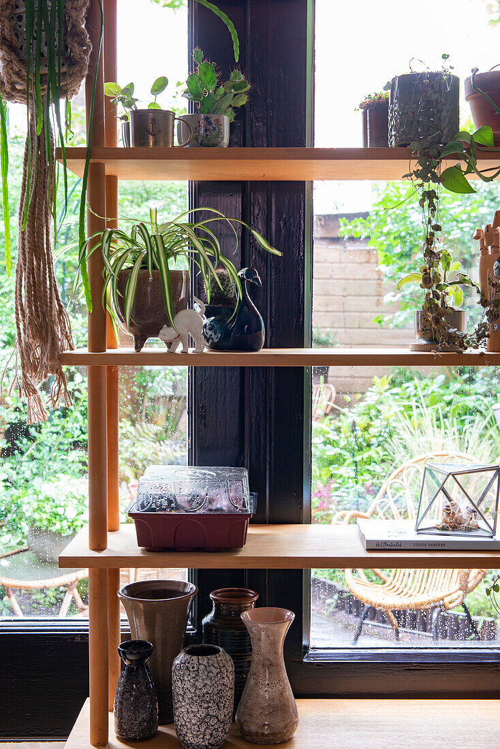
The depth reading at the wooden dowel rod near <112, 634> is 7 feet.
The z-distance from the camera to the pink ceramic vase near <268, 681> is 6 feet.
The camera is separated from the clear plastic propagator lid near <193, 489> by 6 feet.
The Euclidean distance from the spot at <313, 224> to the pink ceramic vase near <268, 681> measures 3 feet.
